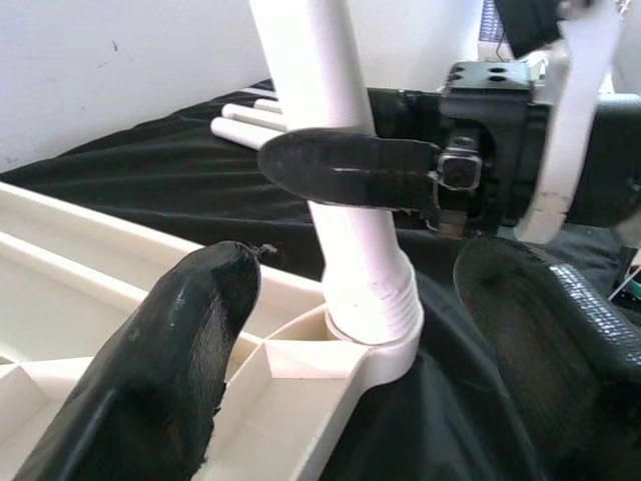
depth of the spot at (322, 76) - 14.8cm
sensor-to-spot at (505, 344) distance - 7.8cm
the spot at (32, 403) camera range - 20.6cm
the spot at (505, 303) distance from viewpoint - 8.0cm
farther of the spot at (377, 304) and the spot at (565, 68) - The spot at (377, 304)
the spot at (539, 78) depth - 12.6cm
